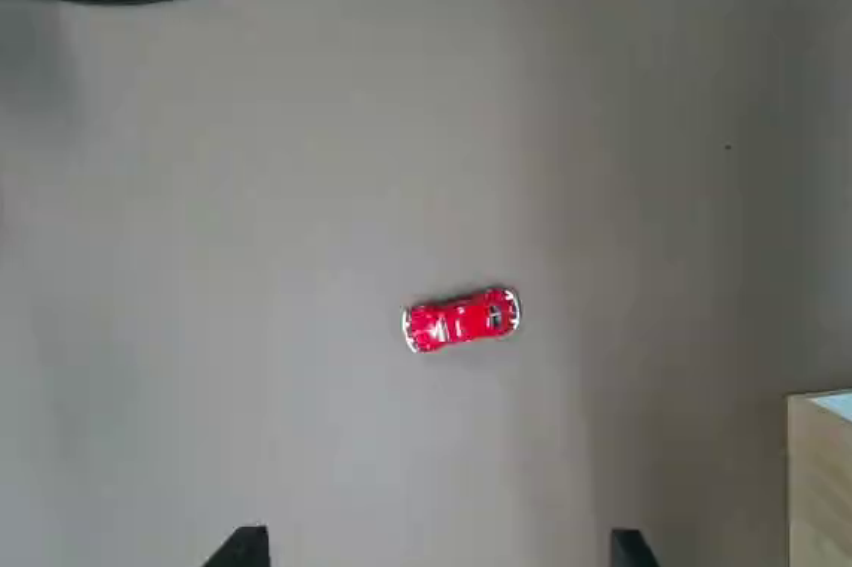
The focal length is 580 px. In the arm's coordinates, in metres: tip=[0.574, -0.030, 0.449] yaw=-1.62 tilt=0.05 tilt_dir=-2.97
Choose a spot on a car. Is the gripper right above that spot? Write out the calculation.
Car: at (460, 318)
Going straight down, the gripper lands at: (468, 325)
Gap right in the picture ≈ -0.007 m
Gap up in the picture ≈ 0.008 m
Picture right, in the arm's axes = (cos(yaw), sin(yaw)) = (cos(-1.62), sin(-1.62)) = (-0.049, -0.999)
Picture up, in the arm's axes = (-sin(yaw), cos(yaw)) = (0.999, -0.049)
Move = gap right · picture right + gap up · picture up = -0.007 · (-0.049, -0.999) + 0.008 · (0.999, -0.049) = (0.008, 0.007) m
Goal = tip + move = (0.574, -0.030) + (0.008, 0.007) = (0.582, -0.023) m
Length of the move = √(0.008² + 0.007²) = 0.011 m
Lined up (within 0.02 m)? 0.011 < 0.02, so yes
